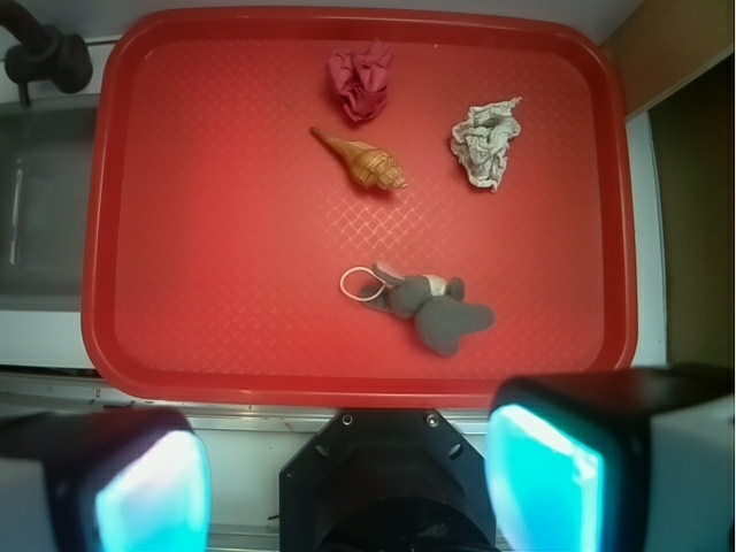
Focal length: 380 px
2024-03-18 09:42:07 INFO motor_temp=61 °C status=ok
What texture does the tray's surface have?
It has a fine, criss-cross raised texture.

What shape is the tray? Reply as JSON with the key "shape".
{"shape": "rounded rectangle"}

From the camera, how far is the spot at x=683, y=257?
about 26.9 cm

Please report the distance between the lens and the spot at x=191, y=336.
about 26.9 cm

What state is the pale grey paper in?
It is crumpled up.

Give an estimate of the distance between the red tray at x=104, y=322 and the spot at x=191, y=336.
about 6.3 cm

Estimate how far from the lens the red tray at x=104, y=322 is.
about 26.3 cm

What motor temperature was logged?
The logged motor temperature was 61 °C.

